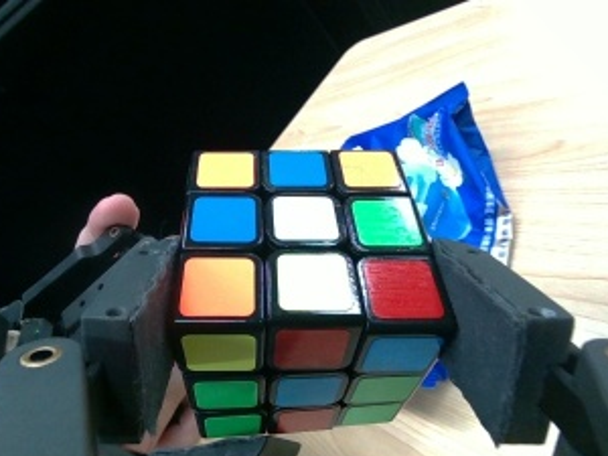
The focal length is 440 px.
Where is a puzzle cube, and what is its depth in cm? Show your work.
Pixel: (309, 294)
Endpoints: (175, 296), (440, 285)
Size in pixels = √((440 − 175)² + (296 − 285)²) = 265 px
Actual size ≈ 5.3 cm
Distance = focal length × actual size ÷ size in pixels = 440 × 5.3 ÷ 265 = 8.8 cm
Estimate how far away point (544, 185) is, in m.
0.271
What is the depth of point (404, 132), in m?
0.326
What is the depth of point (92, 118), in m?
1.046
